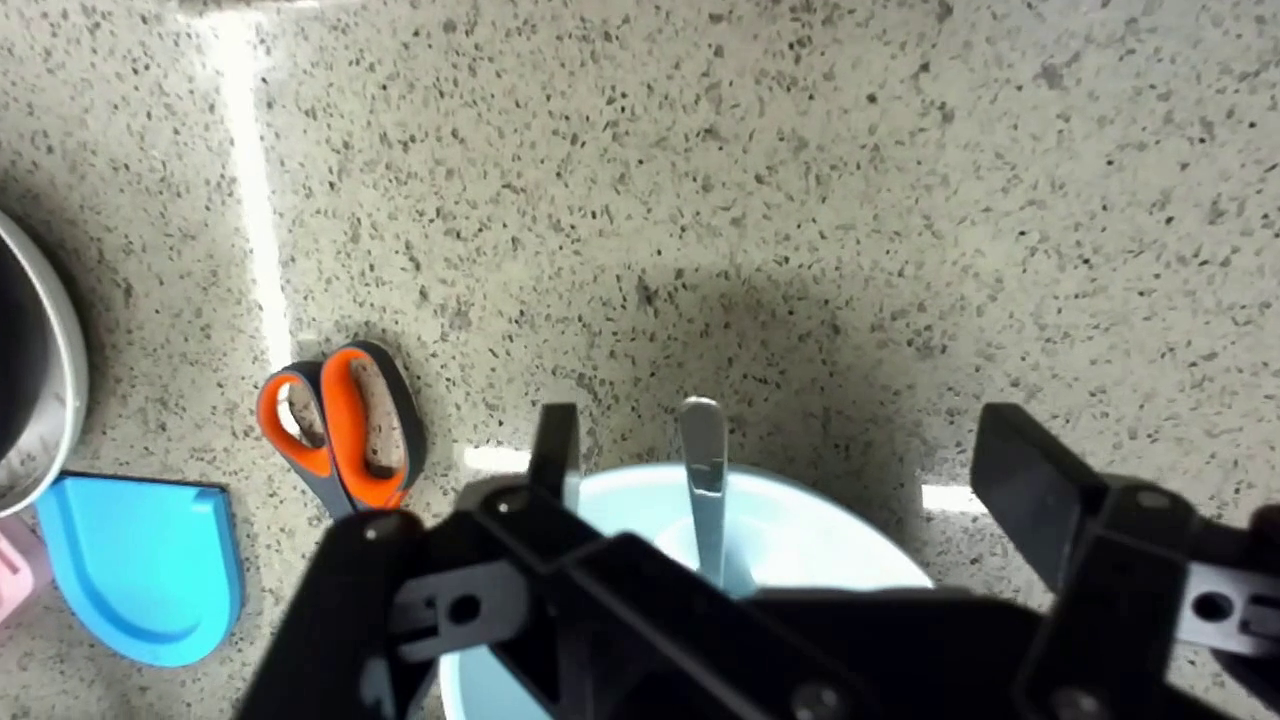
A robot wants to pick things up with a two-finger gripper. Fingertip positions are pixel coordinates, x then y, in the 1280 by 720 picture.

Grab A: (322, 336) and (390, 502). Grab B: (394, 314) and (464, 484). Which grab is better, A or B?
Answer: A

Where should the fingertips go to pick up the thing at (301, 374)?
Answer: [[302, 341], [394, 504]]

